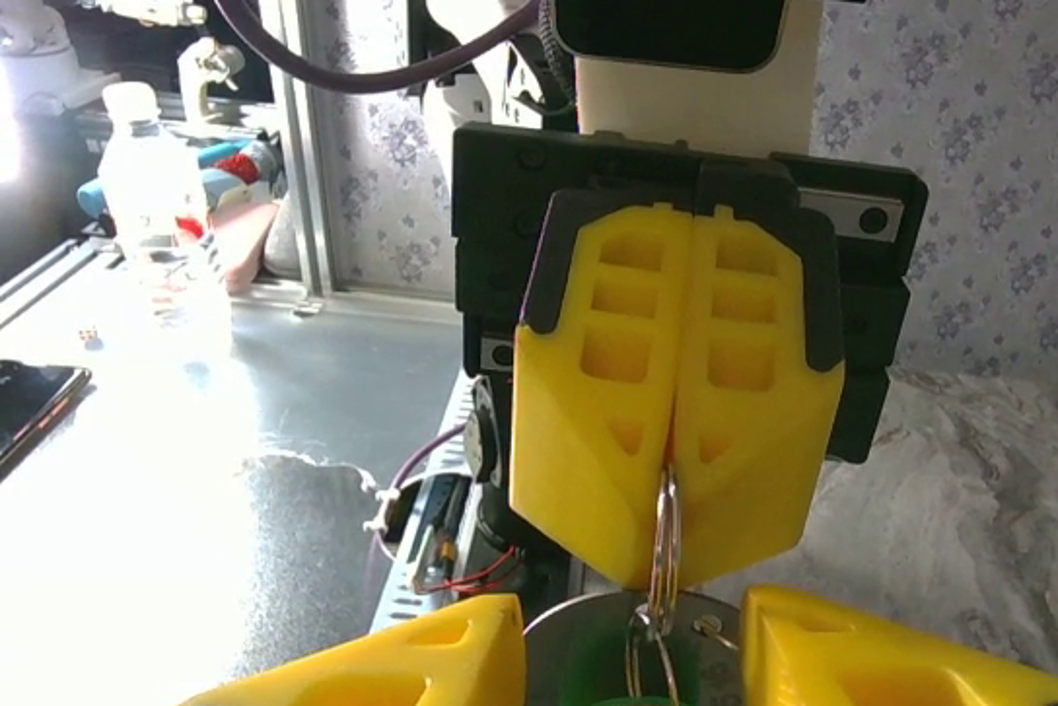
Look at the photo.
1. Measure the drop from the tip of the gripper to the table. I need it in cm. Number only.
34.9
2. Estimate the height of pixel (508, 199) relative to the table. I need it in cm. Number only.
36.2
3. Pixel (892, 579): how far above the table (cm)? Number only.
0.0
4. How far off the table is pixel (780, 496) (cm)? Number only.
35.1
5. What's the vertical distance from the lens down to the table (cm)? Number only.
43.0
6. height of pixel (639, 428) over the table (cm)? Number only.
36.1
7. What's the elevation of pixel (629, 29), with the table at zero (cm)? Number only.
39.8
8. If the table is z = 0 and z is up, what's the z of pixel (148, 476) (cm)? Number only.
0.0
